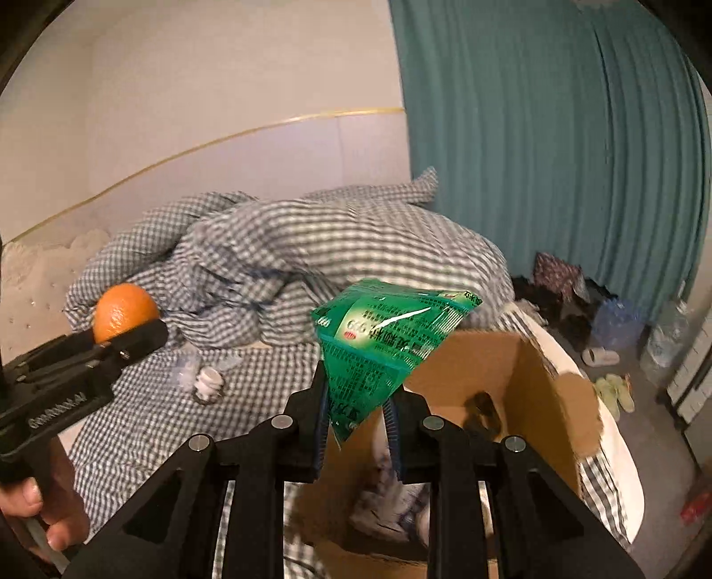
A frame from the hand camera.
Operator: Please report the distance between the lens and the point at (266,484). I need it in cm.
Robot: 5.3 centimetres
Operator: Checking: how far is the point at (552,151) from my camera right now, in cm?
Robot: 122.3 centimetres
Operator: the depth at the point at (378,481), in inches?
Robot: 11.1 inches
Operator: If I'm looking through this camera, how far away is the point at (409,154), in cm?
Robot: 122.8 centimetres
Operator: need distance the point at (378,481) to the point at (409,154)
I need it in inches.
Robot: 53.4 inches
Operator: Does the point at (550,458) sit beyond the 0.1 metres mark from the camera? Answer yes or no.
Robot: yes
